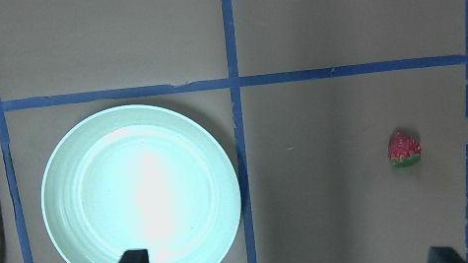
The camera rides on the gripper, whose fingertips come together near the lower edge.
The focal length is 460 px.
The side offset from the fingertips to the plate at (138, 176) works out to 13.6 cm to the left.
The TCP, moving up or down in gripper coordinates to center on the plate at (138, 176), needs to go 5.4 cm down.
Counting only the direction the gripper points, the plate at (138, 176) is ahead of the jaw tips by 30.2 cm.
